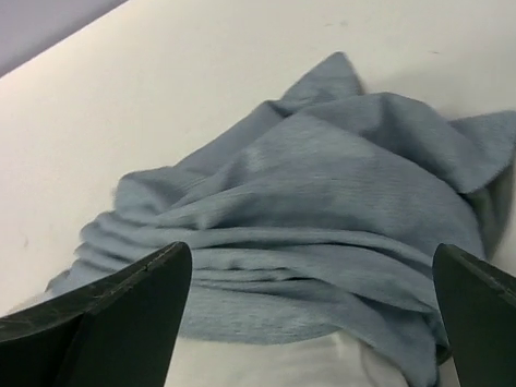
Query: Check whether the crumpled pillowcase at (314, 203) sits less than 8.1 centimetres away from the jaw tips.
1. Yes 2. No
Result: 2.
